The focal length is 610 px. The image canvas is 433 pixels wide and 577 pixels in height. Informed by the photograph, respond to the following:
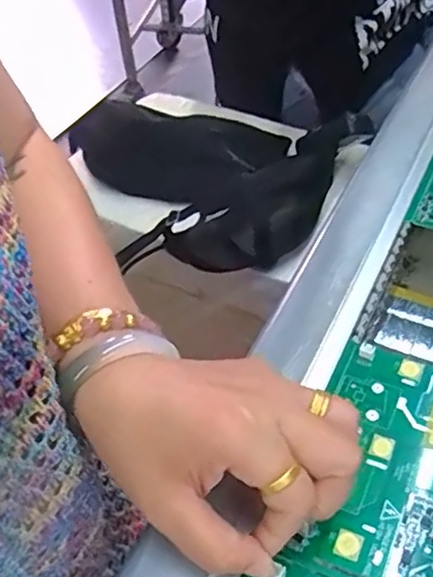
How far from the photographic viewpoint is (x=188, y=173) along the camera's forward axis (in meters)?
0.840

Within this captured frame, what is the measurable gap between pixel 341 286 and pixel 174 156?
0.530m

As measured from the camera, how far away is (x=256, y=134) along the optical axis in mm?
813

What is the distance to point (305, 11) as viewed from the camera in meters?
0.905

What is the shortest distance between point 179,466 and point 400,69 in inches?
32.78

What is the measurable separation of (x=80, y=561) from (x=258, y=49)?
34.87 inches

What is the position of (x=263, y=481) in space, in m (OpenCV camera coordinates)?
(0.019, 0.076, 0.236)

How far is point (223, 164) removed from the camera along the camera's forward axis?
31.95 inches

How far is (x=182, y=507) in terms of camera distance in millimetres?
245

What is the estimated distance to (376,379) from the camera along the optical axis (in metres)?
0.330

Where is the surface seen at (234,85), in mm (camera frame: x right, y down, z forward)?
(34, -340, 1058)

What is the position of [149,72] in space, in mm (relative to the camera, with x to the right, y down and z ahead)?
(-250, -845, 2510)

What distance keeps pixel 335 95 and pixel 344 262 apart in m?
0.624

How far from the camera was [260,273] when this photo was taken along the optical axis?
27.67 inches

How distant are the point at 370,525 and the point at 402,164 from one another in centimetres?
27.9

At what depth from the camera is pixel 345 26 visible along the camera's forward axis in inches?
34.54

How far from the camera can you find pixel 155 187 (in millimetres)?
865
